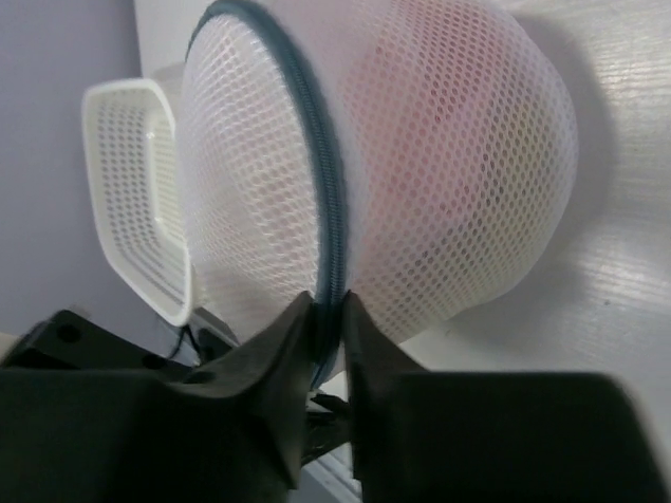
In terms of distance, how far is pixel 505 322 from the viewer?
0.24m

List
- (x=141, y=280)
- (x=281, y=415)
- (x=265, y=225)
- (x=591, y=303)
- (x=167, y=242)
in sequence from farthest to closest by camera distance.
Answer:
(x=167, y=242), (x=141, y=280), (x=591, y=303), (x=265, y=225), (x=281, y=415)

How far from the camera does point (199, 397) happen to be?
4.4 centimetres

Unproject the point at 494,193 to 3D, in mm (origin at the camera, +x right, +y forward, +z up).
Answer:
(56, 146, 21)

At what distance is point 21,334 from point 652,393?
758 millimetres

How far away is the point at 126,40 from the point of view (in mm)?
638

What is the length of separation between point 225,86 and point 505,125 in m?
0.10

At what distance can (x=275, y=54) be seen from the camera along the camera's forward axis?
0.13 meters

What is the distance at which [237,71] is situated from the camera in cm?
14.5

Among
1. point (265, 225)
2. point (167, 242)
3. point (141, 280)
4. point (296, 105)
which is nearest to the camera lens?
point (296, 105)

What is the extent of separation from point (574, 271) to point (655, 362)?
5.3cm

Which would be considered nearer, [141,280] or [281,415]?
[281,415]

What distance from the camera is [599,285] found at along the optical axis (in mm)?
197

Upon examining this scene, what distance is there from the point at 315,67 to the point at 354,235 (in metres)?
0.05

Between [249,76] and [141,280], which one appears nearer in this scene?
[249,76]

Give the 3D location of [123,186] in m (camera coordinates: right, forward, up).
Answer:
(-0.322, 0.630, 0.098)

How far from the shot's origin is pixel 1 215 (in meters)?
0.58

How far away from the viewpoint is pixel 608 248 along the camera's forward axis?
7.53 inches

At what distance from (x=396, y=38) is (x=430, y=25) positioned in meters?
0.02

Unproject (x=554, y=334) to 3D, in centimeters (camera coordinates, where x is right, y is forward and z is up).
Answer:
(11.6, 21.7, -4.4)

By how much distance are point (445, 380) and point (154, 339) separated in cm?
82.2

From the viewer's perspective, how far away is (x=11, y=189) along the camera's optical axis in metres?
0.58

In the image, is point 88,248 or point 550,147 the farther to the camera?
point 88,248
